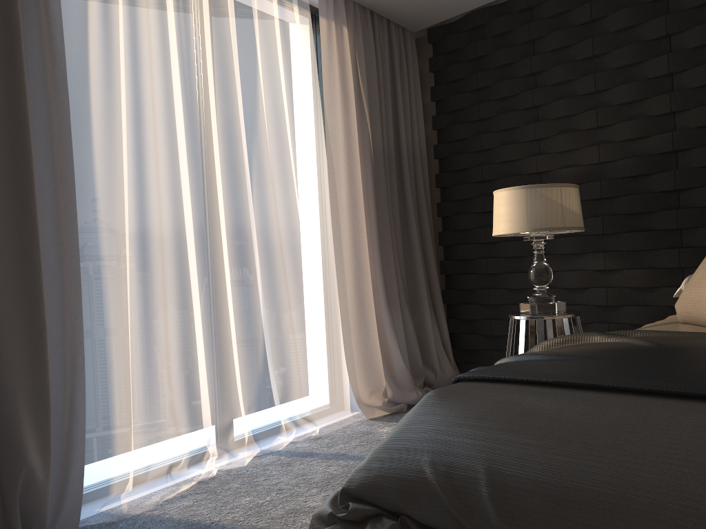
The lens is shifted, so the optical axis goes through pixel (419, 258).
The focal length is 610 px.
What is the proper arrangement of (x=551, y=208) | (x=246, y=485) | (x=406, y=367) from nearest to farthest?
1. (x=246, y=485)
2. (x=551, y=208)
3. (x=406, y=367)

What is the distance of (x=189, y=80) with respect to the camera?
2.71 m

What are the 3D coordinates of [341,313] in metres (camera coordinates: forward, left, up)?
(3.48, 0.45, -0.31)

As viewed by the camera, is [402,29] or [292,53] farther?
[402,29]

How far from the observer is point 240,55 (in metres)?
3.00

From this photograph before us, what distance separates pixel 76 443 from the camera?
2117 mm

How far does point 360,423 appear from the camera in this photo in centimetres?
344

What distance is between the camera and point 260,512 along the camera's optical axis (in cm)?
226

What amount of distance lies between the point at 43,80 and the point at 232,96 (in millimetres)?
886

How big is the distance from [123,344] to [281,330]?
0.87 metres

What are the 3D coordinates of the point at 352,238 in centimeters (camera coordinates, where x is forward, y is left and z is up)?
(356, 39, 12)

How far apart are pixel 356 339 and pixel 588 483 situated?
253cm

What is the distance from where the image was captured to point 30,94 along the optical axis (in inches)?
82.6

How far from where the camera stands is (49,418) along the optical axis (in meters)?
1.96

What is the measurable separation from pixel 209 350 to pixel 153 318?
0.35 meters

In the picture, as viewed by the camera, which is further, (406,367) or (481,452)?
(406,367)

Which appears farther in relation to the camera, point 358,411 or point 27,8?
point 358,411

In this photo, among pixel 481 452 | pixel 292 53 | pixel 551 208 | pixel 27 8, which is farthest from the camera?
pixel 292 53

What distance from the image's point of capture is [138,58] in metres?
2.49

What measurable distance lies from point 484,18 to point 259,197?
1.90 metres

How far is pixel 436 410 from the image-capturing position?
1.49 meters

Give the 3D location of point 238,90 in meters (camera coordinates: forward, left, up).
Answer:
(2.89, 0.86, 0.80)

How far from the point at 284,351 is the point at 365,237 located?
2.76 ft
